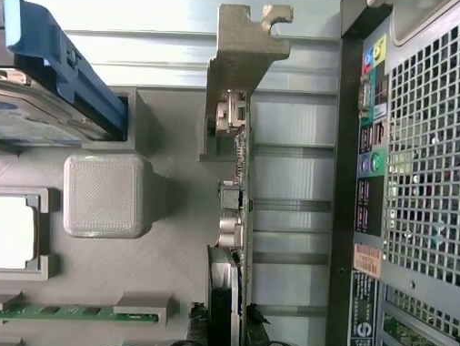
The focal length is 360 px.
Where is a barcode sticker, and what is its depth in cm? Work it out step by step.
Position in the image: (367, 256)
Edge pixels: (366, 273), (368, 246)
Size in the image = √((368 - 366)² + (273 - 246)²) = 27 px
Physical size ≈ 1.7 cm
Distance = focal length · physical size / size in the image = 360 · 1.7 / 27 = 22.7 cm
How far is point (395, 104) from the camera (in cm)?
20.5
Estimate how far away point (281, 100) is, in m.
0.264
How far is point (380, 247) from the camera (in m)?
0.212
